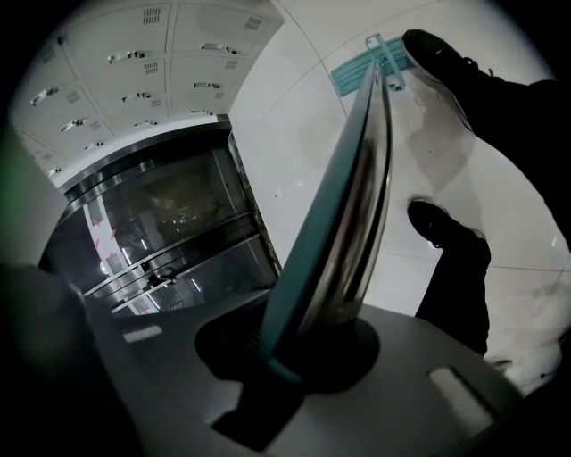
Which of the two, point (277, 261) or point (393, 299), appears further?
point (277, 261)

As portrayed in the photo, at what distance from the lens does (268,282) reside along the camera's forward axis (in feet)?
4.230

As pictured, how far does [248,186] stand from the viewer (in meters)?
1.102

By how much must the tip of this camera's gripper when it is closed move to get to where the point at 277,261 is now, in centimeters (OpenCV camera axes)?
(-8.1, 27.5, 113.5)

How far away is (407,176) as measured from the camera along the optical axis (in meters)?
0.277

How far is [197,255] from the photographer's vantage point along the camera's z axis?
966 millimetres

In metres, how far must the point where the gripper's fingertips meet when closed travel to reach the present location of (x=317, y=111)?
0.561

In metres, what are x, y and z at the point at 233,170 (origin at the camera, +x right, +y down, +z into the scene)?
(-0.485, -0.507, 1.115)

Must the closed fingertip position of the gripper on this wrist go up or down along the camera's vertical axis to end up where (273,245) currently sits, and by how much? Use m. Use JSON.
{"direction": "down", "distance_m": 0.106}

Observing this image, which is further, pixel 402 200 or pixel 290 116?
pixel 290 116

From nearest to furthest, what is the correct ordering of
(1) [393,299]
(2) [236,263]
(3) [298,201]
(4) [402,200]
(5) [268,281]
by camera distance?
(4) [402,200], (1) [393,299], (3) [298,201], (2) [236,263], (5) [268,281]

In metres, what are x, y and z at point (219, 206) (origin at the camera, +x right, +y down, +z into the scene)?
(-0.575, -0.168, 1.076)

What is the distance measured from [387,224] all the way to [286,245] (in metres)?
0.681

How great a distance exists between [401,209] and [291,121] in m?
0.540

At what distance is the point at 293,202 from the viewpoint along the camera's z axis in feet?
2.323

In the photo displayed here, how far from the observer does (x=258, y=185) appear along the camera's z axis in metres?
0.936

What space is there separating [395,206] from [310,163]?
35.4cm

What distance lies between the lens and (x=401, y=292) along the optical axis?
1.304 ft

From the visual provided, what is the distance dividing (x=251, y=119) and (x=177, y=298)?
1417 mm

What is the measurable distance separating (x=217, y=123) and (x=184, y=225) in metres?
0.840

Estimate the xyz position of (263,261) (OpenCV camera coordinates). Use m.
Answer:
(-0.226, 0.343, 1.257)

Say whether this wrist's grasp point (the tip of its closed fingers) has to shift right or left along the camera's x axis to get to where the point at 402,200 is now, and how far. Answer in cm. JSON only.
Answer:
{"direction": "right", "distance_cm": 33.5}

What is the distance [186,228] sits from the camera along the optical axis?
0.935m

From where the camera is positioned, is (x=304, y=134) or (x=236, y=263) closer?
(x=304, y=134)

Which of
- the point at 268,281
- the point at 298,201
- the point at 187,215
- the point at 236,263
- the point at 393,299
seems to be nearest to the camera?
the point at 393,299

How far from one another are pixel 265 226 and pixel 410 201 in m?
0.969

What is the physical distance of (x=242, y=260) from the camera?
3.729ft
